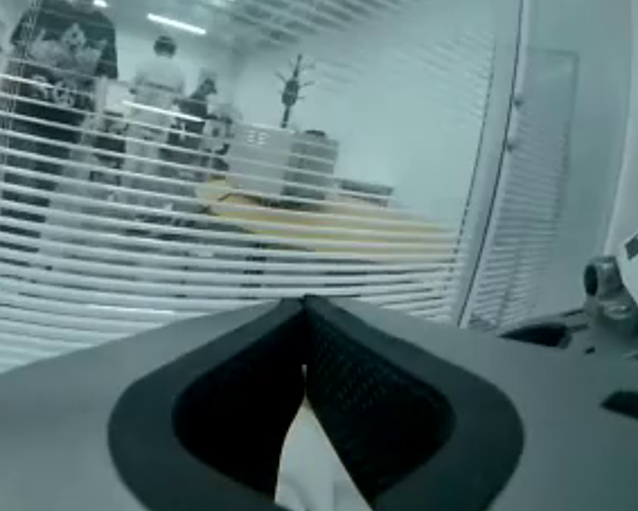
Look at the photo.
Q: Pixel <501, 271> and pixel <32, 298>: which one is nearer to the camera?
A: pixel <32, 298>
Q: Pixel <357, 93> and pixel <440, 266>: which one is nearer to the camera?
A: pixel <357, 93>
Q: Pixel <591, 138> and pixel <316, 163>: which one is nearer to the camera?
A: pixel <316, 163>
